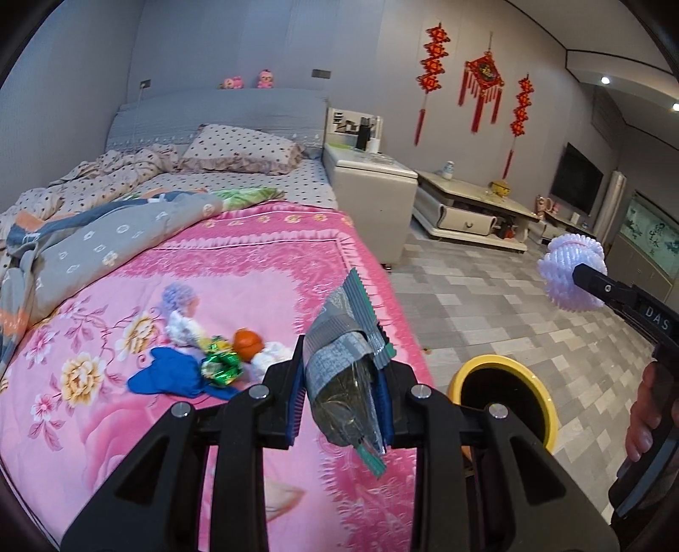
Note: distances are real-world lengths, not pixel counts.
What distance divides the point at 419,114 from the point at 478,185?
107.7cm

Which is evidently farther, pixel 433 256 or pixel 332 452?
pixel 433 256

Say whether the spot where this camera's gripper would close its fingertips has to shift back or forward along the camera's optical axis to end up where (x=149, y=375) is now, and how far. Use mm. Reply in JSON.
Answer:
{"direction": "forward", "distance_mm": 151}

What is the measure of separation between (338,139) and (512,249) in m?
2.028

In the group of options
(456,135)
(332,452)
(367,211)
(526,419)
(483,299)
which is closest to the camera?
(332,452)

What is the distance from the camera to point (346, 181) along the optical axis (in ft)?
4.077

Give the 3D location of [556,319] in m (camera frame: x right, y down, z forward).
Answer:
(1.600, 0.322, 1.424)

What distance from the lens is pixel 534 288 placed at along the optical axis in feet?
5.721

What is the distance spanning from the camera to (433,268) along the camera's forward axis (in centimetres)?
171.4

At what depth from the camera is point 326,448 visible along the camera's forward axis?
25.5 centimetres

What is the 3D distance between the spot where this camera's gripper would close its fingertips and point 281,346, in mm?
245

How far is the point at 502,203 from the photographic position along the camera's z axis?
2.052 meters

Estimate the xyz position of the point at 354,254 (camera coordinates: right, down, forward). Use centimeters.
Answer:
(3.4, -5.3, 63.6)

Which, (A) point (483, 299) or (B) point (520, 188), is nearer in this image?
(A) point (483, 299)

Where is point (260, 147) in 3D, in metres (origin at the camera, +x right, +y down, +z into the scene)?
(-0.513, -0.818, 1.463)

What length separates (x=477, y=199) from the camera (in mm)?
1910

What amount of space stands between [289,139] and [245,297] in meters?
1.657

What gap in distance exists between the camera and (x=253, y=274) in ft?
1.737

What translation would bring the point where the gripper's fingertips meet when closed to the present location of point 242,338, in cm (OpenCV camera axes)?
(-14.5, 5.8, 22.9)

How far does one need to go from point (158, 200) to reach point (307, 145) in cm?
128.3

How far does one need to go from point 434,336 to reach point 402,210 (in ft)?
2.246

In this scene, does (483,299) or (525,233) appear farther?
(525,233)

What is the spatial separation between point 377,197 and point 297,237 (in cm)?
76.8

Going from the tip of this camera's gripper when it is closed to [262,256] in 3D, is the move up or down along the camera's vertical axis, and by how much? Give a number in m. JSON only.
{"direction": "up", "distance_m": 0.080}

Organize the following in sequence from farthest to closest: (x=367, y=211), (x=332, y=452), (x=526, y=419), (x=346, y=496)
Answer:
(x=367, y=211)
(x=526, y=419)
(x=332, y=452)
(x=346, y=496)

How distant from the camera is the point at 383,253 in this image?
4.956ft

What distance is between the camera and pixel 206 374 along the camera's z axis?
0.281 meters
